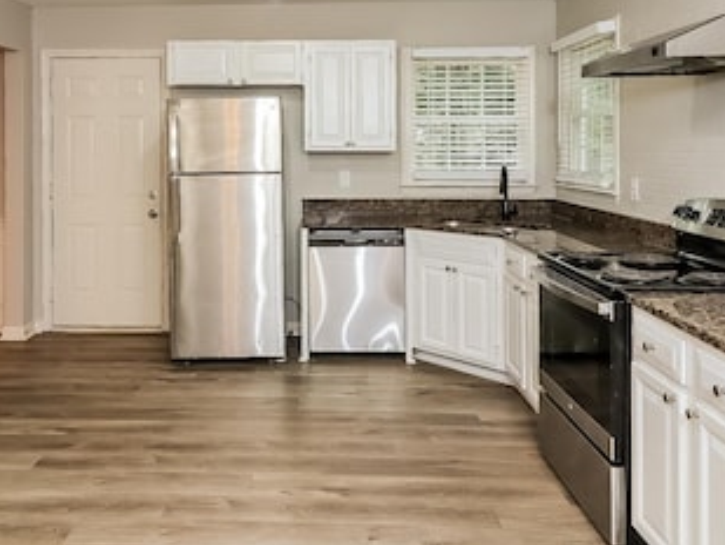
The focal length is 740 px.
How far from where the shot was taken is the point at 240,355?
475 centimetres

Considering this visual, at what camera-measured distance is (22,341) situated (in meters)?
5.07

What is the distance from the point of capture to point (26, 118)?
5.01 metres

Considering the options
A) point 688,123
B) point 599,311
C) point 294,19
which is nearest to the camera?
point 599,311

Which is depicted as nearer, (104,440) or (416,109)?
(104,440)

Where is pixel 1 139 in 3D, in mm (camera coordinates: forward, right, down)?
(5036, -2608, -952)

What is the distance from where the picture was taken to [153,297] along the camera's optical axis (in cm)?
537

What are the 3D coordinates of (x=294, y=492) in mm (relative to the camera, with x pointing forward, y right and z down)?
(3042, -282, 855)

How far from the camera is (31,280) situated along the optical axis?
17.1 ft

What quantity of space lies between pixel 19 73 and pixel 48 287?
61.5 inches

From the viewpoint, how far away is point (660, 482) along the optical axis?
2433mm

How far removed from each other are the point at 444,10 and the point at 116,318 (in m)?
3.26

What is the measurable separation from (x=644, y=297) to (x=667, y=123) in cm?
150

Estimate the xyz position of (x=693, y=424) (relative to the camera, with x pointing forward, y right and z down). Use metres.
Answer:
(2.21, 0.90, 0.40)

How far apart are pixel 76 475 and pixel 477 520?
5.33 ft

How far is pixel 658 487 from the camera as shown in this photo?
8.05 ft

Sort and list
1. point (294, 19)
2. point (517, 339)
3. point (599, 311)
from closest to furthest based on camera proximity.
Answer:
point (599, 311), point (517, 339), point (294, 19)

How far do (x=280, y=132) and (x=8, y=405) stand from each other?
223cm

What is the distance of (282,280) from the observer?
4.79 metres

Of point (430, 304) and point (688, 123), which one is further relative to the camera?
point (430, 304)

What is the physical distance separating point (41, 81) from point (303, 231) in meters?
2.26

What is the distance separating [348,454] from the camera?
3.42 m
